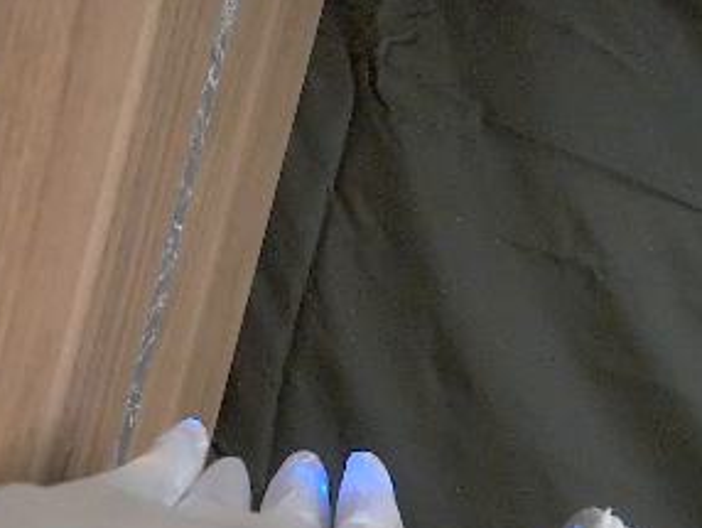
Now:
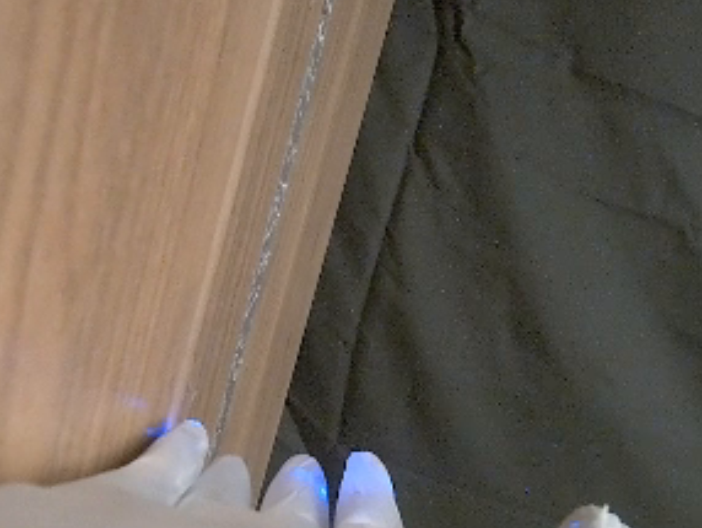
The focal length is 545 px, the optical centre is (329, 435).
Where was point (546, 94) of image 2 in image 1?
[459, 144]
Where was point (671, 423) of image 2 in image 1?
[592, 456]
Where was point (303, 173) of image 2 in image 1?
[207, 215]
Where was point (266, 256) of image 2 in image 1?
[164, 299]
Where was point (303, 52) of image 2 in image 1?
[192, 95]
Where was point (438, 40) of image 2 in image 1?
[354, 90]
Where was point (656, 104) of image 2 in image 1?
[561, 155]
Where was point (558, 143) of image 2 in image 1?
[473, 190]
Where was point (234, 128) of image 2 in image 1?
[100, 168]
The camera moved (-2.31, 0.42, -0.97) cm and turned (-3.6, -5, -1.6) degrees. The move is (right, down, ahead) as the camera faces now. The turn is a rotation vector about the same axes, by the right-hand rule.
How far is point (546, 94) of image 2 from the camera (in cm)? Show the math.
Match in image 1: (459, 144)
Lens distortion: small, but non-square pixels can throw off triangulation
Depth by eye ≈ 51.0 cm
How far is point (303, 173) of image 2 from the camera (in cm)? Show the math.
Match in image 1: (207, 215)
Lens distortion: small, but non-square pixels can throw off triangulation
Depth by eye ≈ 31.4 cm
